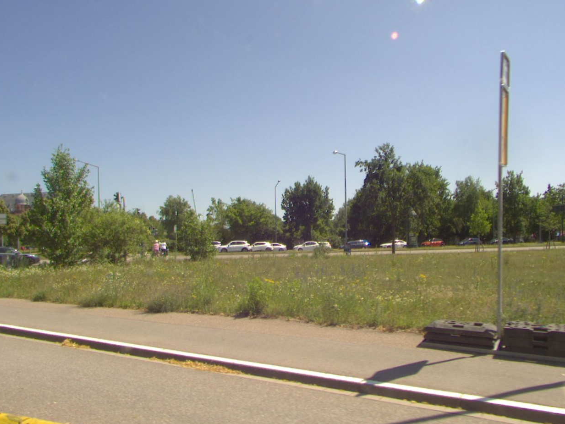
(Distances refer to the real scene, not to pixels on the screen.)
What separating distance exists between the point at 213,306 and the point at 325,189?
62.4 metres

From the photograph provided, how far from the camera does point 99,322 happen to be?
8397 mm

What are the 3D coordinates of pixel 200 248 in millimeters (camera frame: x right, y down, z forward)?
(-5671, 2408, 31059)

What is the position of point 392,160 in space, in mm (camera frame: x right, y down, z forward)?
(11057, -4994, 45506)

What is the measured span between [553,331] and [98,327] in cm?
699

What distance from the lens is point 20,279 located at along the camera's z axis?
1419cm

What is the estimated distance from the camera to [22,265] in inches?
778

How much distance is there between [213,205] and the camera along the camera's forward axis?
232ft

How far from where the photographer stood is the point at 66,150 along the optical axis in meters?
23.7

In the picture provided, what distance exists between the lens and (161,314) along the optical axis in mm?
8956

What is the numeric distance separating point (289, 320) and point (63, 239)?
19112 millimetres

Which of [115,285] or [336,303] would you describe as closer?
[336,303]

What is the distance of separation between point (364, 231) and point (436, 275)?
203 ft

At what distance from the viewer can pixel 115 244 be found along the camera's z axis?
83.6ft

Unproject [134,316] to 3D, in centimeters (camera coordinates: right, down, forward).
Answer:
(-292, 199, 880)

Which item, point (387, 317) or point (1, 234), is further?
point (1, 234)

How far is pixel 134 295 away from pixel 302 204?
57.1 m

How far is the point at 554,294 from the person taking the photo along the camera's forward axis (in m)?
10.6

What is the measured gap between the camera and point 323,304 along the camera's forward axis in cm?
813

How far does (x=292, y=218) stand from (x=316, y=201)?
4.95 metres

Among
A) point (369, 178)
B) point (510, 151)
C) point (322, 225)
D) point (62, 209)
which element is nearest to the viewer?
point (510, 151)

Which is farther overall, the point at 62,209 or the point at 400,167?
the point at 400,167

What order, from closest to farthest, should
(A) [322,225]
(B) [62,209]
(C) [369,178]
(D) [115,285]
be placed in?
(D) [115,285]
(B) [62,209]
(C) [369,178]
(A) [322,225]
